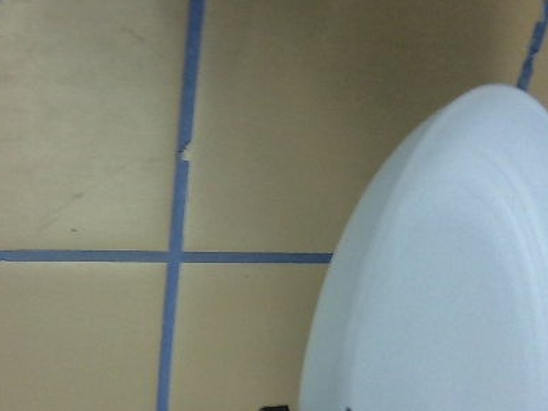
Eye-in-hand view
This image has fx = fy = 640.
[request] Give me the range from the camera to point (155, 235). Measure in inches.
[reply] The depth is 18.5 inches.
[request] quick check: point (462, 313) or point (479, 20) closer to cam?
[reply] I'd say point (462, 313).
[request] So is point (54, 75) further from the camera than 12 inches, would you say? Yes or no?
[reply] Yes
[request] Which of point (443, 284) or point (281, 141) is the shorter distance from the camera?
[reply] Pretty sure it's point (443, 284).
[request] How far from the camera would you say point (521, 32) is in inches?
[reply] It's about 18.0 inches away.
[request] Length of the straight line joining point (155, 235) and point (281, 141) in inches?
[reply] 4.5 inches or so.
